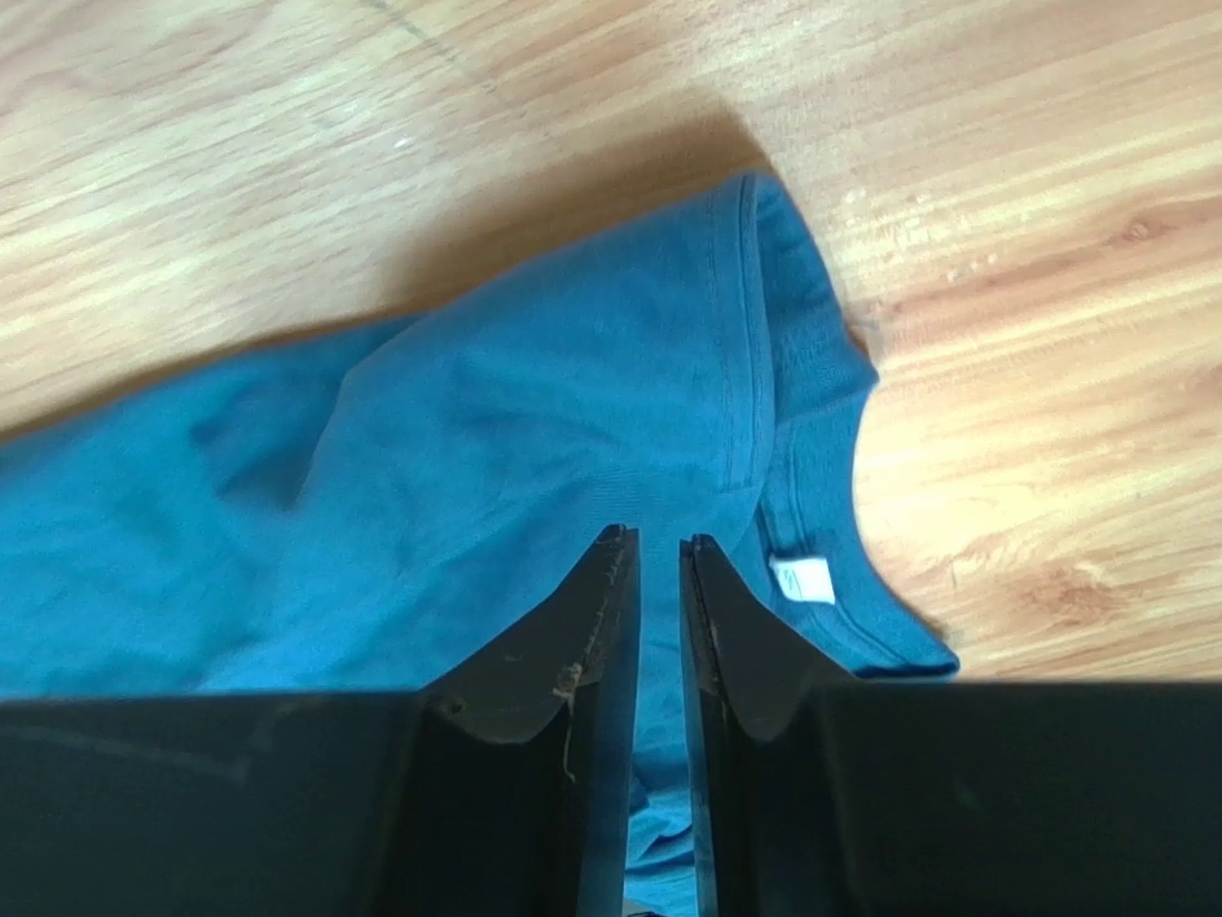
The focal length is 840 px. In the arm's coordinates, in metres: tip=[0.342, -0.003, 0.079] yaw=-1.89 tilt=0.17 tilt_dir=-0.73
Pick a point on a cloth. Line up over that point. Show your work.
Cloth: at (286, 526)
Spot straight below the gripper: (644, 409)
Gap right in the image: about -0.092 m
Gap up in the image: about -0.043 m
Image right, in the arm's axes = (cos(yaw), sin(yaw)) = (cos(-1.89), sin(-1.89)) = (-0.314, -0.949)
Image up, in the arm's axes = (-sin(yaw), cos(yaw)) = (0.949, -0.314)
Move = gap right * image right + gap up * image up = -0.092 * (-0.314, -0.949) + (-0.043) * (0.949, -0.314) = (-0.012, 0.101) m
Goal = tip + move = (0.342, -0.003) + (-0.012, 0.101) = (0.330, 0.098) m
Distance to move = sqrt((-0.012)^2 + 0.101^2) = 0.102 m
Already lined up (within 0.02 m)? 0.102 >= 0.02, so no
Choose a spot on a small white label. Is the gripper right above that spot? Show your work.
Small white label: at (804, 575)
Spot straight below the gripper: (644, 409)
Gap right in the image: about 0.048 m
Gap up in the image: about -0.086 m
Image right, in the arm's axes = (cos(yaw), sin(yaw)) = (cos(-1.89), sin(-1.89)) = (-0.314, -0.949)
Image up, in the arm's axes = (-sin(yaw), cos(yaw)) = (0.949, -0.314)
Move = gap right * image right + gap up * image up = 0.048 * (-0.314, -0.949) + (-0.086) * (0.949, -0.314) = (-0.097, -0.019) m
Goal = tip + move = (0.342, -0.003) + (-0.097, -0.019) = (0.245, -0.022) m
Distance to move = sqrt((-0.097)^2 + (-0.019)^2) = 0.099 m
Lined up (within 0.02 m)? 0.099 >= 0.02, so no
